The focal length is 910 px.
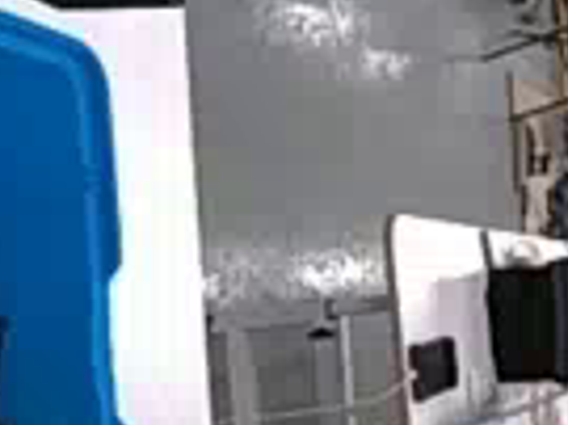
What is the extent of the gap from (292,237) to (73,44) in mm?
2055

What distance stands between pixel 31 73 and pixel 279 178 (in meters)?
2.019

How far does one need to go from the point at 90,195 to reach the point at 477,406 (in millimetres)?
1044

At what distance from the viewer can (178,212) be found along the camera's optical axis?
27.53 inches

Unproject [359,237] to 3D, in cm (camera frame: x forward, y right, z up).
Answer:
(290.0, 24.5, -8.0)

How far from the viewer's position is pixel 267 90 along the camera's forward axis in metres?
2.514

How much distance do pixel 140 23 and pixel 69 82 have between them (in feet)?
0.627

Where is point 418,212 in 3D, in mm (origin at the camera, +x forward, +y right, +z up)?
(3318, 494, 0)

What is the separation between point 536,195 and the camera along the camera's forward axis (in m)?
4.645

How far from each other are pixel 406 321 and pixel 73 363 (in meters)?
0.766

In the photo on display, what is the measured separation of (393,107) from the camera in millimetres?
3224

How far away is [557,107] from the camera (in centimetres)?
495.6

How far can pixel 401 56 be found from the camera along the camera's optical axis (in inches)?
132.08

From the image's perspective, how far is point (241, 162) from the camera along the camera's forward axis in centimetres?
237.0

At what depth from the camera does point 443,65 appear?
372.5 cm

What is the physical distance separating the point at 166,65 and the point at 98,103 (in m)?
0.198

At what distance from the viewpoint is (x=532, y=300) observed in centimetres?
150.1

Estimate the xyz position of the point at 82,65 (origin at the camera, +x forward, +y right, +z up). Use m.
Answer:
(0.510, -0.099, 0.075)
